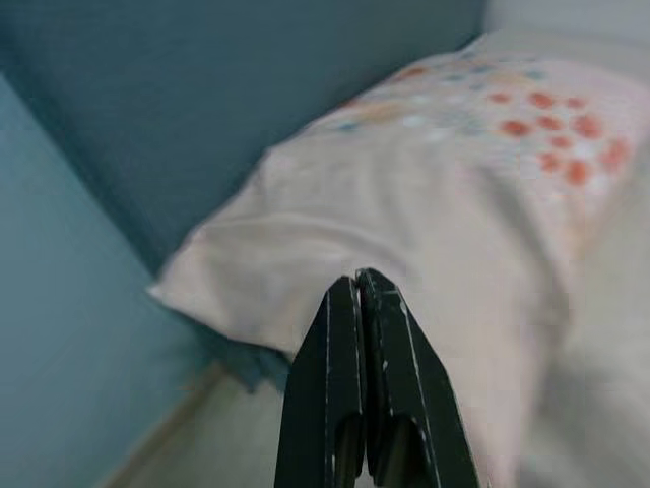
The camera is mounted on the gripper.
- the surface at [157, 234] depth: 40.0 cm
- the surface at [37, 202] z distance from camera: 38.0 cm
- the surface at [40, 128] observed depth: 35.1 cm
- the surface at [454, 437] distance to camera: 6.3 cm
